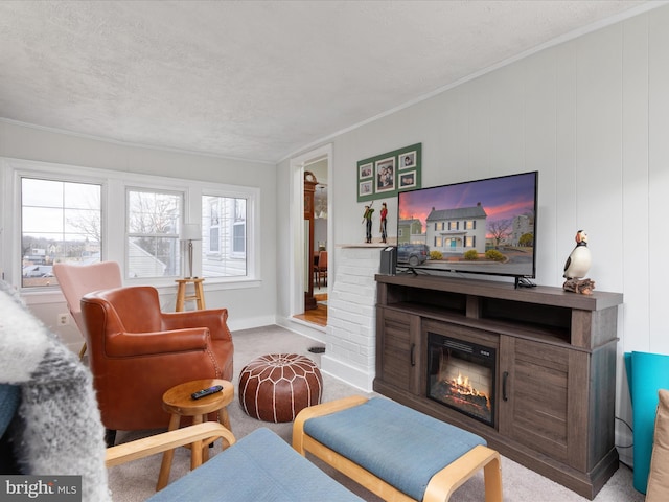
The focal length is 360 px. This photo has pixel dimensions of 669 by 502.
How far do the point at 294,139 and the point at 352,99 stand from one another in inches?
53.3

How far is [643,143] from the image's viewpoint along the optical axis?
193cm

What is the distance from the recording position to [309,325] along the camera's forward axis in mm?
4574

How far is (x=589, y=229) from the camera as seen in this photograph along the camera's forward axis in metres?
2.12

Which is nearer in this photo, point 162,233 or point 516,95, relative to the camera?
point 516,95

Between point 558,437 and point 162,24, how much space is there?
3.14 metres

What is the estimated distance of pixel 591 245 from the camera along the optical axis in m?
2.12

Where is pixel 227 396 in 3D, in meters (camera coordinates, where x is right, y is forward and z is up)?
(-0.55, 1.83, -0.74)

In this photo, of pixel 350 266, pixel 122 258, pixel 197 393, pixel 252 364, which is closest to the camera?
pixel 197 393

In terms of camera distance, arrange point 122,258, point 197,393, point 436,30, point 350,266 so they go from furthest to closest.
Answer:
1. point 122,258
2. point 350,266
3. point 436,30
4. point 197,393

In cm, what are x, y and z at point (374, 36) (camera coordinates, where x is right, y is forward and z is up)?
(25, 221, 132)

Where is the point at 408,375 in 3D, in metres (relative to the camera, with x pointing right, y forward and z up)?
(0.55, 2.70, -0.94)

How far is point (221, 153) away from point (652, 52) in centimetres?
439

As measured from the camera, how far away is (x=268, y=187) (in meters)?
5.38

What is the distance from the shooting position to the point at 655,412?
5.54 ft

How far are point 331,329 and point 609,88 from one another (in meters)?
2.68

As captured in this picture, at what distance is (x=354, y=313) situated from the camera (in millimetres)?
3188

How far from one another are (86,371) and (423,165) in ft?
9.87

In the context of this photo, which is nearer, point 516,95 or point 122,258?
point 516,95

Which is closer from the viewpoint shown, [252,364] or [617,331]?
[617,331]

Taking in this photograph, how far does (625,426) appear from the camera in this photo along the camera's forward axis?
6.52ft

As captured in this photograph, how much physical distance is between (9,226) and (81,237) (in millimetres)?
618

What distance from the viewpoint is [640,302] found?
1.94 metres
